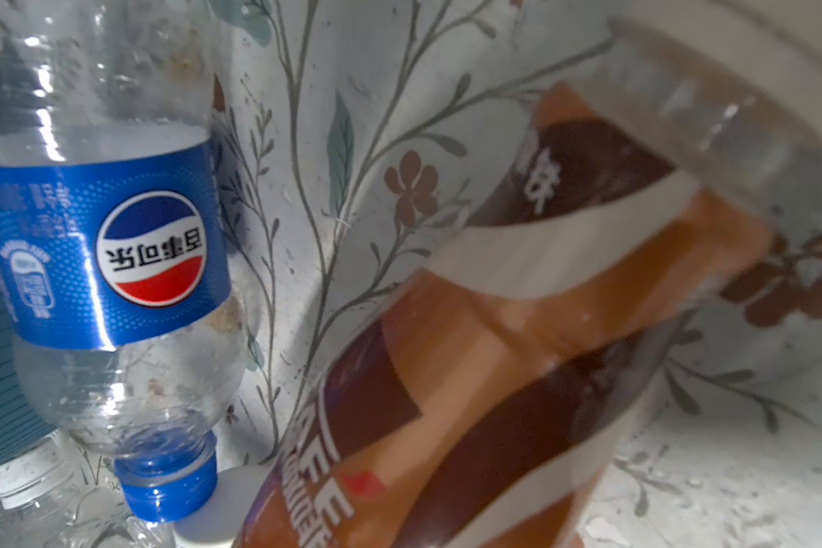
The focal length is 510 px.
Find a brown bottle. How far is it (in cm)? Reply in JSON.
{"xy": [453, 435], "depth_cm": 7.6}
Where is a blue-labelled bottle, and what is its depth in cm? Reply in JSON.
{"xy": [40, 21], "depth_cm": 10.7}
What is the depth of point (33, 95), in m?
0.107
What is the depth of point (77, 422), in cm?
13.9
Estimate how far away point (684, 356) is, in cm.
10.2
